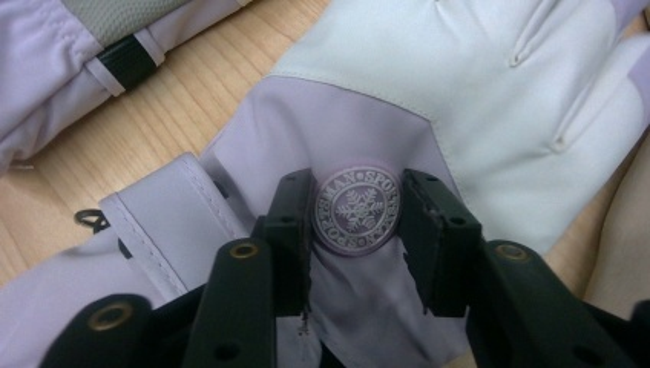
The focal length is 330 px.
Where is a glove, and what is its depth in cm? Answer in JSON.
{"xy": [100, 42], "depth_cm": 12.2}
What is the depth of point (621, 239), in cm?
12.2
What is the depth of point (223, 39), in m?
0.151
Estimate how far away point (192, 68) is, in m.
0.146
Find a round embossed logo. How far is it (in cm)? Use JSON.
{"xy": [357, 200], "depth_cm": 9.6}
